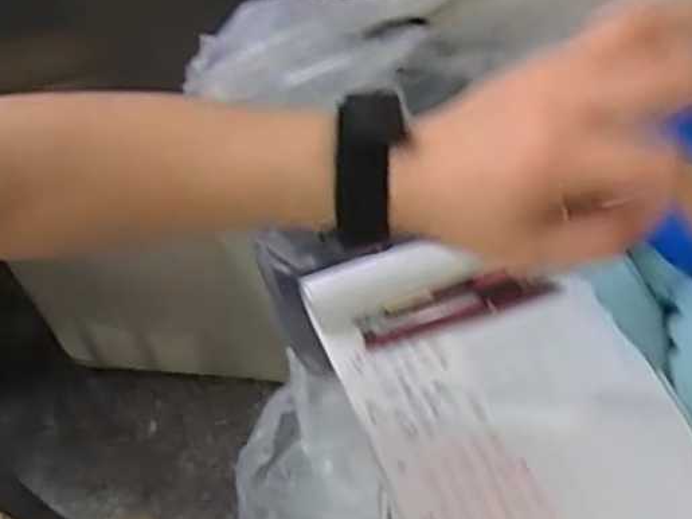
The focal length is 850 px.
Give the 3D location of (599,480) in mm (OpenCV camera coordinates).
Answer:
(157, 138, 538)

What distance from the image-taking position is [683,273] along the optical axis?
0.595 m

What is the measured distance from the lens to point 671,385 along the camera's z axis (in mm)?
571

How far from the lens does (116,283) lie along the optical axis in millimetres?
1193

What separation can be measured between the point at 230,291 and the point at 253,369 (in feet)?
0.603

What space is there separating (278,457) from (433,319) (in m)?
0.463

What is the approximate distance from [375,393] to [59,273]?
76.6 centimetres

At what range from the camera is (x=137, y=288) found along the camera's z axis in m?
1.200

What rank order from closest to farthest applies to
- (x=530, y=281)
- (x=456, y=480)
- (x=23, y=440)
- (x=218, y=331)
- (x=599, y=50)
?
(x=599, y=50)
(x=456, y=480)
(x=530, y=281)
(x=218, y=331)
(x=23, y=440)

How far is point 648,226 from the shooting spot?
1.064ft

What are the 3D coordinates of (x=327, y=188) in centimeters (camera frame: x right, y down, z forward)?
(-0.8, -2.9, 35.7)

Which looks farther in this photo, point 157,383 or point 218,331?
point 157,383

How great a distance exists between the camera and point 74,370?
147.2 cm

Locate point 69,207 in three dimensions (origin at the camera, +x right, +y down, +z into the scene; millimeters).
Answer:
(-115, -21, 348)

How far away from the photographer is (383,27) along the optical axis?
540 millimetres

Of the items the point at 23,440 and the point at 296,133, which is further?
the point at 23,440

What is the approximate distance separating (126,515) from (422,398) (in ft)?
3.152

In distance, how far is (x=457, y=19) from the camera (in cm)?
53.8

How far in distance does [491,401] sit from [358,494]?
1.258 ft

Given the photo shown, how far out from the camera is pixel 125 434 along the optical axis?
143.8cm

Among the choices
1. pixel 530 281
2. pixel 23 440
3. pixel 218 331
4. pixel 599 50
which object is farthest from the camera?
pixel 23 440

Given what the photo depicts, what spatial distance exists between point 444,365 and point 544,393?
0.067 meters

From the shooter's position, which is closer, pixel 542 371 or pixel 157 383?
pixel 542 371
